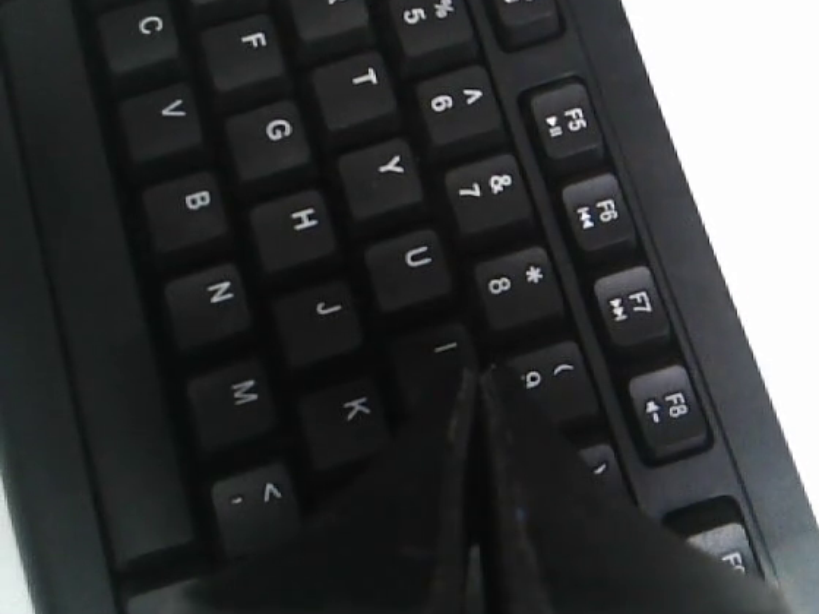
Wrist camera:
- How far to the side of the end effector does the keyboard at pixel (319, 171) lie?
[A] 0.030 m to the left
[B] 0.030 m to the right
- [A]
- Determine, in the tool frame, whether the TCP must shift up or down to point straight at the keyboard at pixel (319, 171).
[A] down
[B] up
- [B]
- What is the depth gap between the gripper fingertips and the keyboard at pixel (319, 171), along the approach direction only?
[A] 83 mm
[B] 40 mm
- [B]
